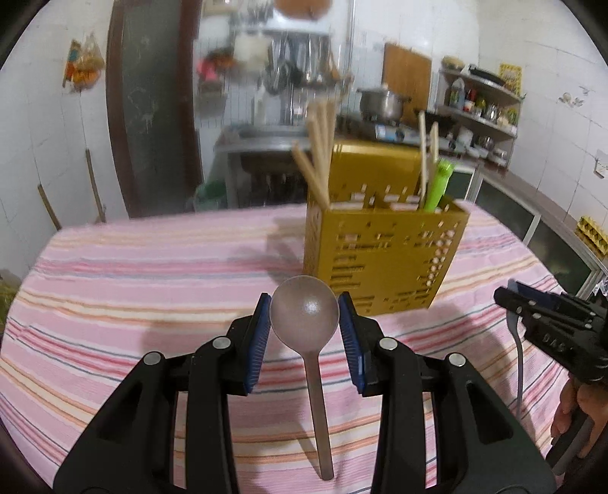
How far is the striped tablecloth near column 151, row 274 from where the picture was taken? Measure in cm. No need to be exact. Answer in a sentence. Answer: The depth at the striped tablecloth near column 151, row 274 is 26 centimetres.
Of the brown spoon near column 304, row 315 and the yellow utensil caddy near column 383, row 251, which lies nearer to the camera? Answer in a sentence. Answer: Between the brown spoon near column 304, row 315 and the yellow utensil caddy near column 383, row 251, the one closer to the camera is the brown spoon.
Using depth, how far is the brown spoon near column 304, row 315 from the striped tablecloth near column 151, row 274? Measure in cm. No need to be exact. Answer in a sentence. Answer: The brown spoon near column 304, row 315 and the striped tablecloth near column 151, row 274 are 25 centimetres apart.
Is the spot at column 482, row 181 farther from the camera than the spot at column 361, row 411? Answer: yes
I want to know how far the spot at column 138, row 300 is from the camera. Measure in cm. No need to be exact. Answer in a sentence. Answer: The range from the camera to the spot at column 138, row 300 is 23 centimetres.
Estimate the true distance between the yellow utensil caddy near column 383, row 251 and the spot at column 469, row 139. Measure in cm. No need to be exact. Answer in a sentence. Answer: As the crow flies, the yellow utensil caddy near column 383, row 251 to the spot at column 469, row 139 is 197 centimetres.
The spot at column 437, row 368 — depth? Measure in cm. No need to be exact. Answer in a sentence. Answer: In this image, the depth of the spot at column 437, row 368 is roughly 6 centimetres.
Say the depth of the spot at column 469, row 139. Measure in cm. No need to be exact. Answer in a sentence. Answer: From the viewpoint of this photo, the spot at column 469, row 139 is 142 centimetres away.
